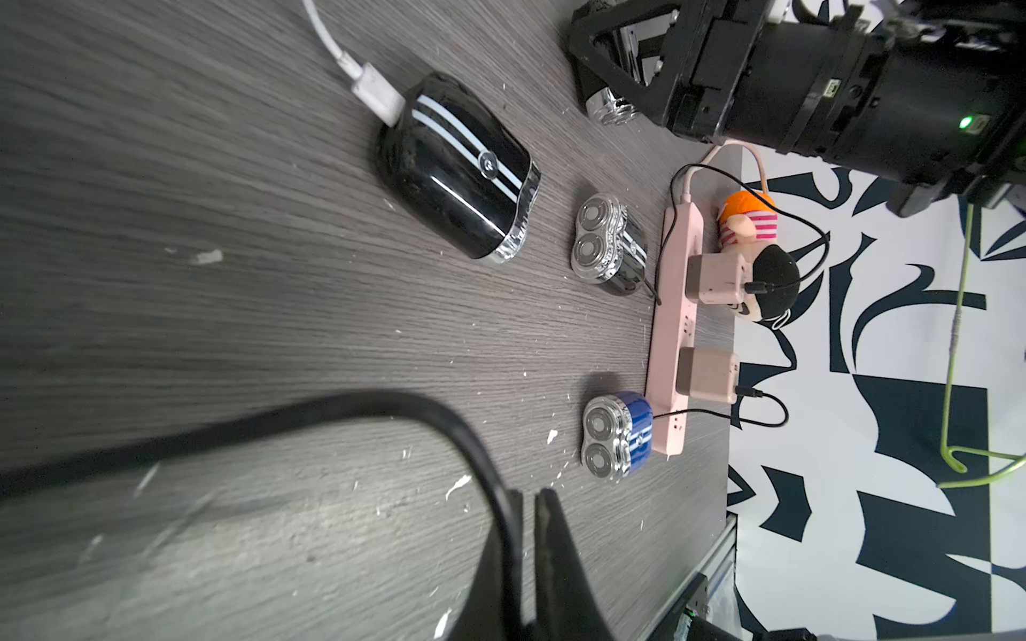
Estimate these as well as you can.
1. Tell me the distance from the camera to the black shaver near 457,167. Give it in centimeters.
approx. 13.3 cm
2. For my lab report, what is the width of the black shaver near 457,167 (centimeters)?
approx. 6.4 cm
